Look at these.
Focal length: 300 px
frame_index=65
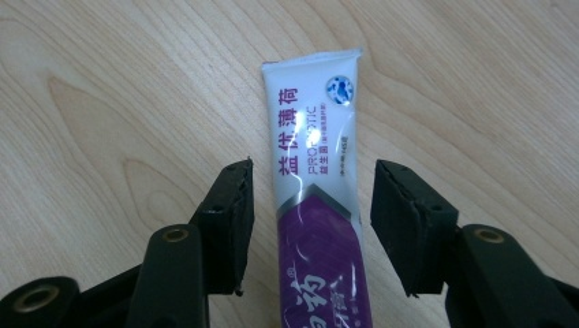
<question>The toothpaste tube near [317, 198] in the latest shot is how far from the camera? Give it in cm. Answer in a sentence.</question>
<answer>The depth of the toothpaste tube near [317, 198] in the latest shot is 11.5 cm.</answer>
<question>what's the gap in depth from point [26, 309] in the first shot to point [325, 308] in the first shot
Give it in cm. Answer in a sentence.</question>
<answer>The depth of point [325, 308] in the first shot exceeds that of point [26, 309] in the first shot by 5.6 cm.</answer>
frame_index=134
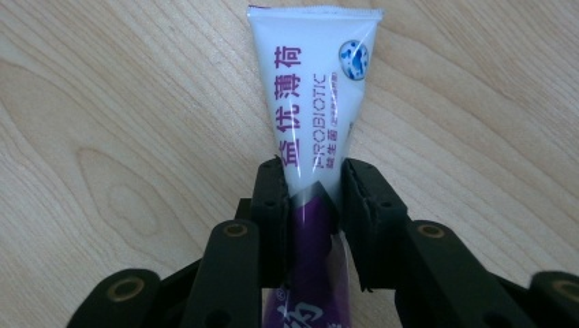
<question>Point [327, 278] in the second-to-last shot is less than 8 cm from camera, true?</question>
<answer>no</answer>
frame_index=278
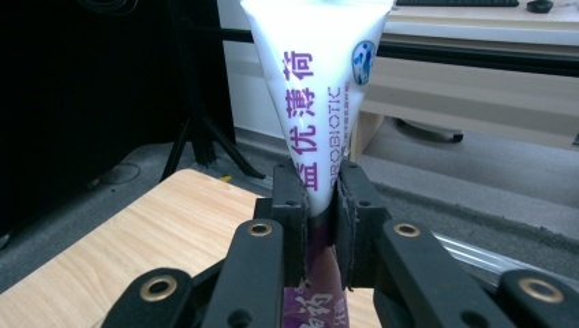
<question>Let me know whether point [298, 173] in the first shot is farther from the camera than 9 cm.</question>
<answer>yes</answer>
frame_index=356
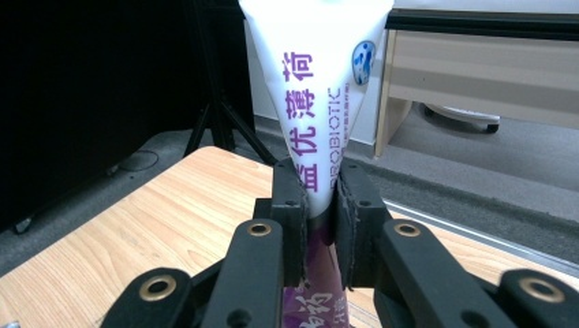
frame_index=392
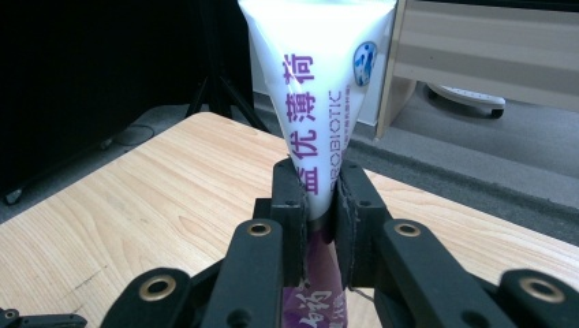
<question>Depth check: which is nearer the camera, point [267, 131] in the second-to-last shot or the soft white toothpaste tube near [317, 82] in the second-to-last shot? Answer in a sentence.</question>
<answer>Comparing point [267, 131] in the second-to-last shot with the soft white toothpaste tube near [317, 82] in the second-to-last shot, the nearer to the camera is the soft white toothpaste tube near [317, 82] in the second-to-last shot.</answer>
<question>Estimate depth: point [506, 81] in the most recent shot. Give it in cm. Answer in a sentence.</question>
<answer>Measured from the camera, point [506, 81] in the most recent shot is 102.3 cm away.</answer>
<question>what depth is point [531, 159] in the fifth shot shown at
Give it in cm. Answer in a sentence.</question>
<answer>Point [531, 159] in the fifth shot shown is at a depth of 126.6 cm.</answer>
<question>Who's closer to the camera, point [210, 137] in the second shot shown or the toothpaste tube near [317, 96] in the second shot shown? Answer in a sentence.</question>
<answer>Point [210, 137] in the second shot shown and the toothpaste tube near [317, 96] in the second shot shown differ in depth, and the closer of them is the toothpaste tube near [317, 96] in the second shot shown.</answer>
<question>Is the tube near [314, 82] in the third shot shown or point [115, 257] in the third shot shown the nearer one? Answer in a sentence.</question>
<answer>For the tube near [314, 82] in the third shot shown versus point [115, 257] in the third shot shown, closer to the camera is the tube near [314, 82] in the third shot shown.</answer>
